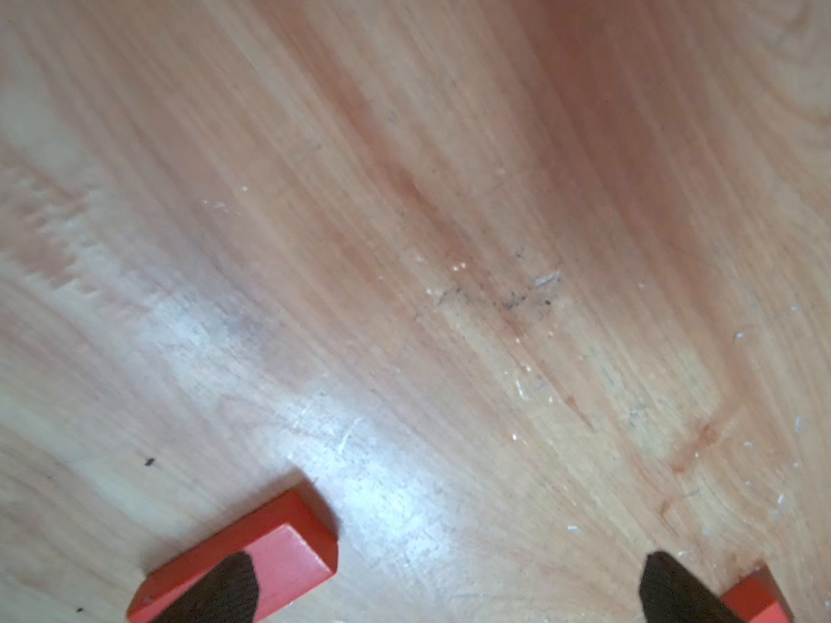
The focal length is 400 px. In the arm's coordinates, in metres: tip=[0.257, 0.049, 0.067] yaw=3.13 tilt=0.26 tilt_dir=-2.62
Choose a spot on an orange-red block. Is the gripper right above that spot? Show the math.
Orange-red block: at (289, 543)
Where the gripper would land: (413, 445)
Gap right in the image ≈ -0.043 m
Gap up in the image ≈ -0.022 m
Image right, in the arm's axes = (cos(yaw), sin(yaw)) = (cos(3.13), sin(3.13)) = (-1.000, 0.012)
Image up, in the arm's axes = (-sin(yaw), cos(yaw)) = (-0.012, -1.000)
Move = gap right × image right + gap up × image up = -0.043 × (-1.000, 0.012) + (-0.022) × (-0.012, -1.000) = (0.043, 0.021) m
Target = tip + move = (0.257, 0.049) + (0.043, 0.021) = (0.300, 0.070) m
Length of the move = √(0.043² + 0.021²) = 0.048 m
Lined up (within 0.02 m)? 0.048 ≥ 0.02, so no
